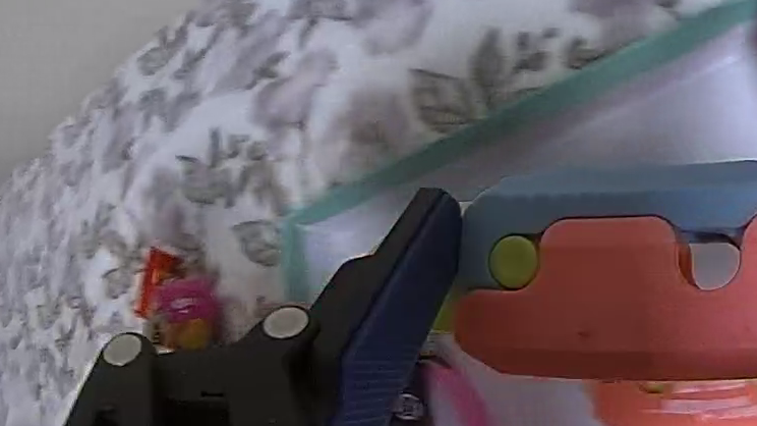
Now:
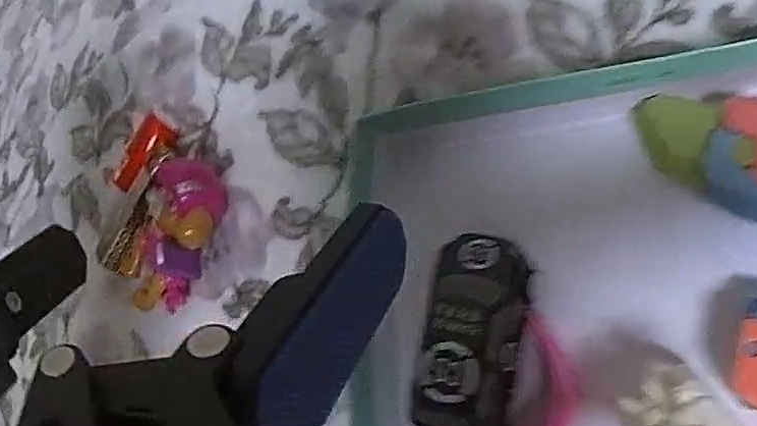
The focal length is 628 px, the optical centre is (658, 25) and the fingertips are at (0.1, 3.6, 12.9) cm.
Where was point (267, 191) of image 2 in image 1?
[247, 293]
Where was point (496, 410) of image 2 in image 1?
out of view
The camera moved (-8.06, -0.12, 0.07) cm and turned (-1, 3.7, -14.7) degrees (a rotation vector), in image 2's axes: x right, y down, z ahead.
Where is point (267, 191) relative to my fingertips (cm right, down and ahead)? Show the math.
Same point in image 1: (247, 293)
Lens distortion: too large to triangulate
Depth ~ 24.5 cm
Right of the camera ~ -18.3 cm
Down from the camera ~ 7.7 cm
From the fingertips = (right, down, depth) - fingertips = (-18.3, 7.7, 24.5) - (0.1, 3.6, 12.9) = (-18.4, 4.1, 11.6) cm
Between the fingers? no
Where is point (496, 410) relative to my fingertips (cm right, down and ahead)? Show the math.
Same point in image 1: out of view, so can't triangulate
Depth ~ 15.9 cm
Right of the camera ~ -4.9 cm
Down from the camera ~ 11.6 cm
From the fingertips = (right, down, depth) - fingertips = (-4.9, 11.6, 15.9) - (0.1, 3.6, 12.9) = (-5.0, 8.0, 3.0) cm
Between the fingers? no
